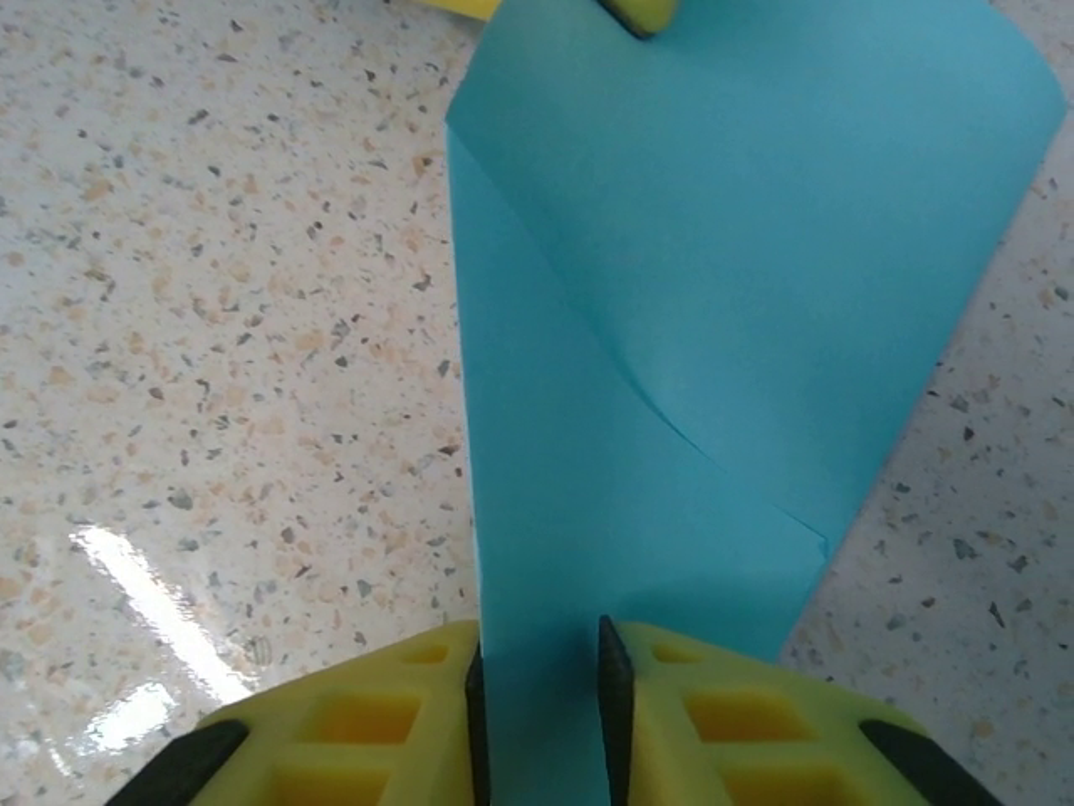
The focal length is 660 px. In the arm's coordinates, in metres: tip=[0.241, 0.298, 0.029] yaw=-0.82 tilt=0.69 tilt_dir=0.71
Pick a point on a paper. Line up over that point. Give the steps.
Paper: at (732, 222)
Spot straight below the gripper: (546, 643)
Error right in the image ≈ 0.038 m
Error up in the image ≈ 0.077 m
Image right, in the arm's axes = (cos(yaw), sin(yaw)) = (cos(-0.82), sin(-0.82)) = (0.682, -0.731)
Image up, in the arm's axes = (-sin(yaw), cos(yaw)) = (0.731, 0.682)
Move = error right × image right + error up × image up = 0.038 × (0.682, -0.731) + 0.077 × (0.731, 0.682) = (0.082, 0.025) m
Goal = tip + move = (0.241, 0.298) + (0.082, 0.025) = (0.323, 0.323) m
Distance to move = √(0.082² + 0.025²) = 0.086 m
Lined up already (within 0.02 m)? 0.086 ≥ 0.02, so no
